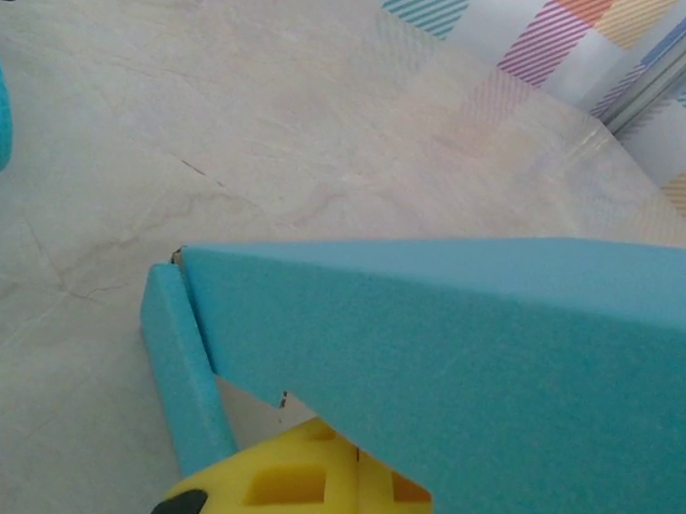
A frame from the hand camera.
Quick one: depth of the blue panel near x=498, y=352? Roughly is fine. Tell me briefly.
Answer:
Its depth is about 5 cm.
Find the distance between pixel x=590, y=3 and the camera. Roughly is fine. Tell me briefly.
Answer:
I'd estimate 54 cm.
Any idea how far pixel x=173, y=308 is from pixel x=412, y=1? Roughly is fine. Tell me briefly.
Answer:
That's roughly 45 cm.
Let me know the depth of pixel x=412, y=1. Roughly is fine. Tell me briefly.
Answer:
It's about 47 cm away.
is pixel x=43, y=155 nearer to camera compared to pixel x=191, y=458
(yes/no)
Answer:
No
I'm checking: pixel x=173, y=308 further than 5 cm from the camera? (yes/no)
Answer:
Yes
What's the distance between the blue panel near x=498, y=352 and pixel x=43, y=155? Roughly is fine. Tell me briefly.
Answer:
It's about 15 cm.
